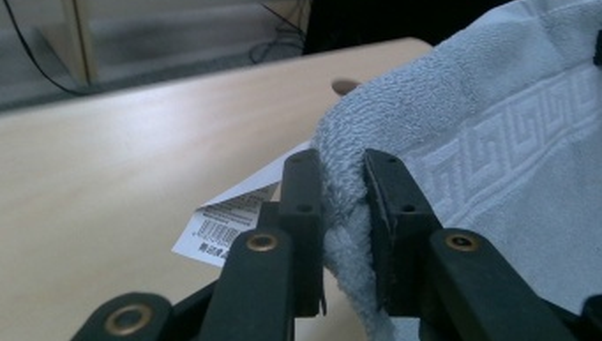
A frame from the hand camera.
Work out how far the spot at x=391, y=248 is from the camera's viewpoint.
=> Estimated at 7.9 cm.
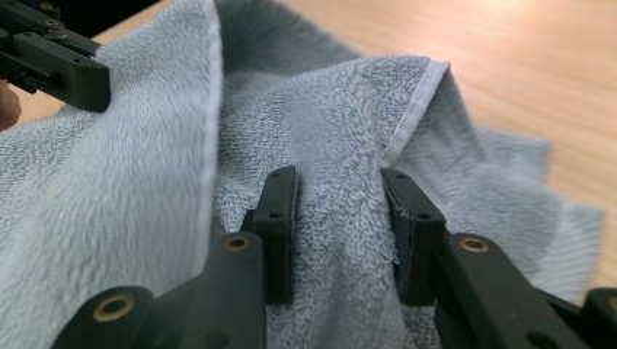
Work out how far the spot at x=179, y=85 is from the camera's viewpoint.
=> Estimated at 12.5 cm.
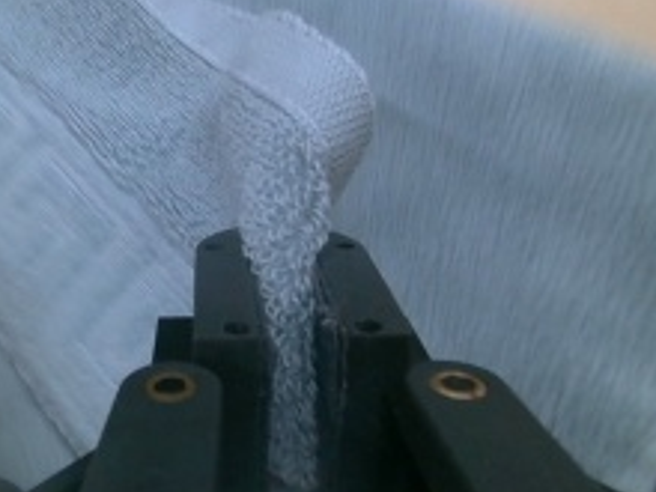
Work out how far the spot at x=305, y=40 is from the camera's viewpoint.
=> Estimated at 13.7 cm.
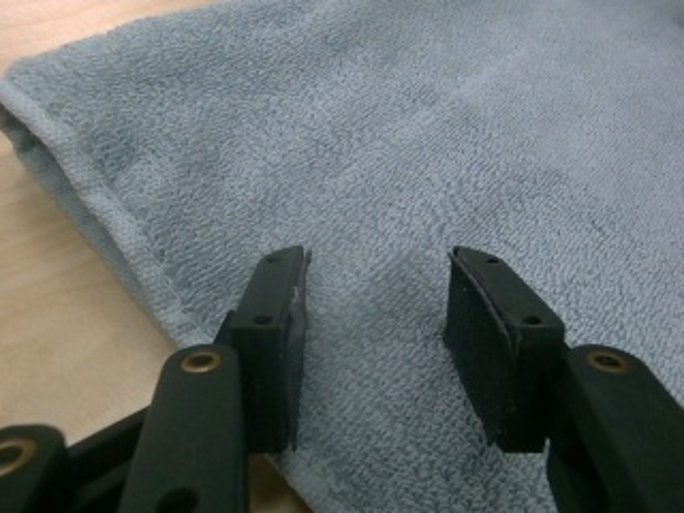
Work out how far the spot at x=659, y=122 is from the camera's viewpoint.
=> Estimated at 19.6 cm.
